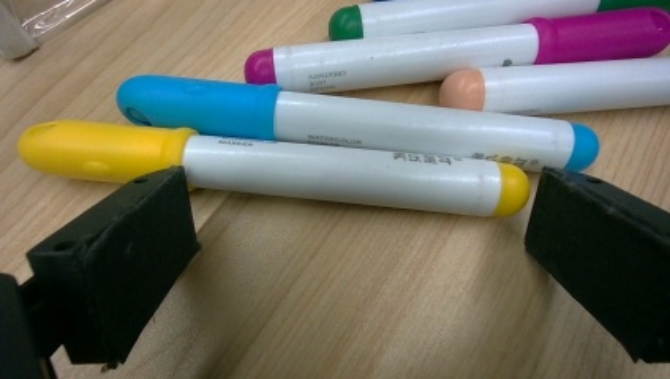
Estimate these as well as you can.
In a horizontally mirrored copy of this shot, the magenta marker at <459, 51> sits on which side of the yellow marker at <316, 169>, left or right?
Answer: left
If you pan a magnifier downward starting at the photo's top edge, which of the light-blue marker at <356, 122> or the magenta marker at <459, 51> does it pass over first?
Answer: the magenta marker
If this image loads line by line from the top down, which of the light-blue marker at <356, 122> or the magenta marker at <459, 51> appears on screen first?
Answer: the magenta marker
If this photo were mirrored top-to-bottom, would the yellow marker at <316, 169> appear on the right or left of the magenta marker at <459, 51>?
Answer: left
